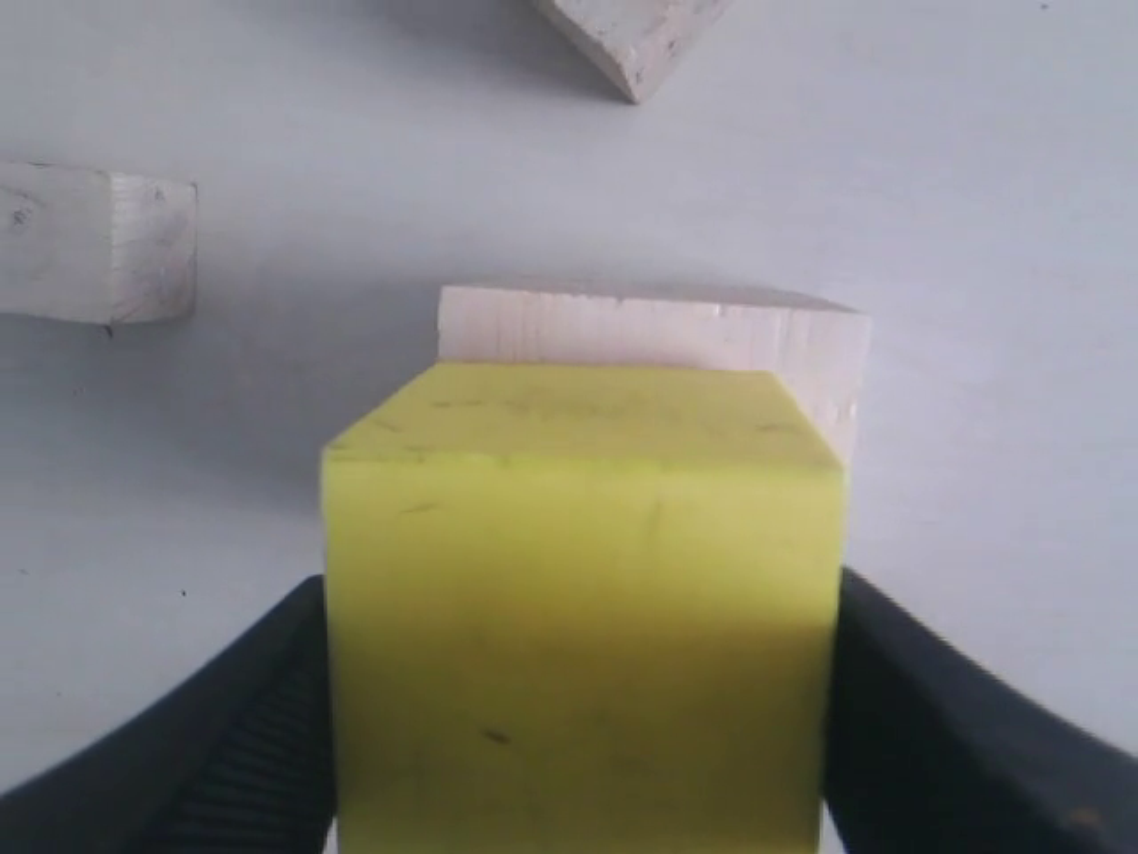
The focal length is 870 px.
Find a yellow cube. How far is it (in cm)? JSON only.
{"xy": [582, 559], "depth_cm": 9.0}
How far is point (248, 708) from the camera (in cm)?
7.9
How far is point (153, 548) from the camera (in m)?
0.280
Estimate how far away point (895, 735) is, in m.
0.081
